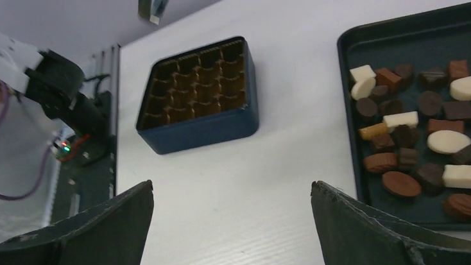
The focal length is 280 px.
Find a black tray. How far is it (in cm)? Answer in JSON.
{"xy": [459, 32], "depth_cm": 40.8}
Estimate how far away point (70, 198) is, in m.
0.461
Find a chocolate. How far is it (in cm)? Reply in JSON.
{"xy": [400, 184], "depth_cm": 29.4}
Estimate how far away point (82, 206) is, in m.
0.443
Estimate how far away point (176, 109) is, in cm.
44.0
